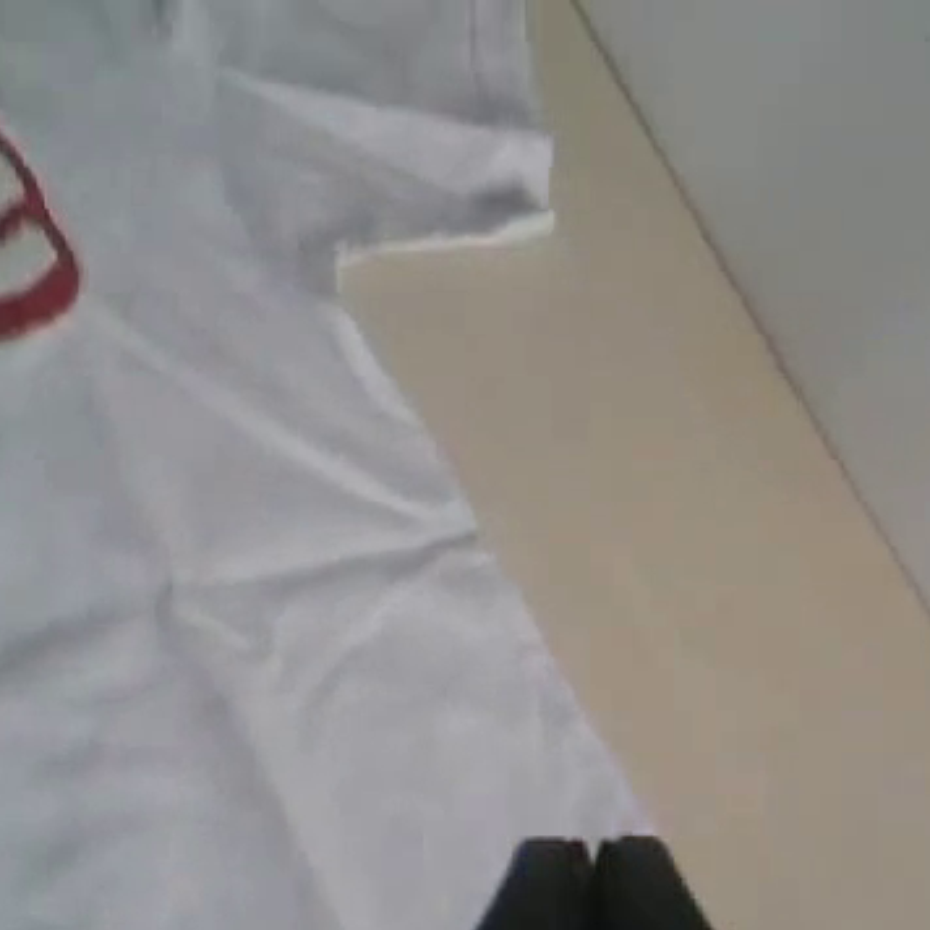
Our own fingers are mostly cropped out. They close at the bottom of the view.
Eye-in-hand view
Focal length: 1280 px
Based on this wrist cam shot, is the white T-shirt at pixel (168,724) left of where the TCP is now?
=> yes
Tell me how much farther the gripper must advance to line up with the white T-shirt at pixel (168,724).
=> about 23.0 cm
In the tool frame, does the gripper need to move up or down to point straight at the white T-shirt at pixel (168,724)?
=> down
